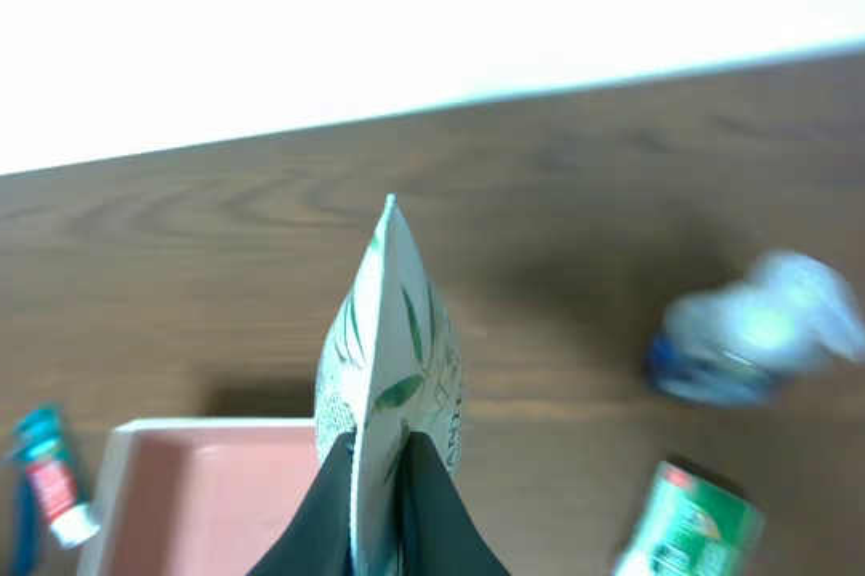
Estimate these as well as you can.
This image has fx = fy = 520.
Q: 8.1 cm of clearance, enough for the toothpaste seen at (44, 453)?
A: yep
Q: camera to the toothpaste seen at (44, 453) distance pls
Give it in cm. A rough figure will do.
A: 47 cm
